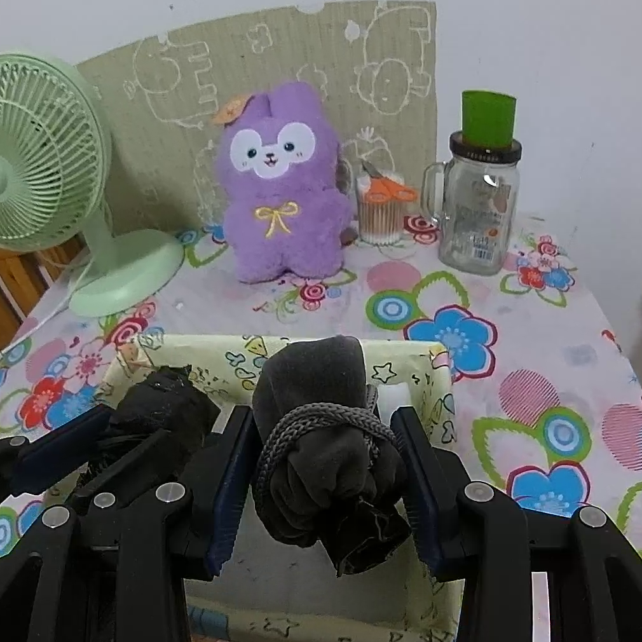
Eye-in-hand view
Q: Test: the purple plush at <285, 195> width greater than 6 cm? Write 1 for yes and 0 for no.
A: 1
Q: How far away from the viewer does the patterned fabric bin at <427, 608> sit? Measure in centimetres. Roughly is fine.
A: Its depth is about 12 cm.
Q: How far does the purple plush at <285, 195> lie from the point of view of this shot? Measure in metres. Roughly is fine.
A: About 0.37 m from the camera.
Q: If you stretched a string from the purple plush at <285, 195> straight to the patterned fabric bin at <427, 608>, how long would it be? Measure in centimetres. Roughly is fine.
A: 35 cm
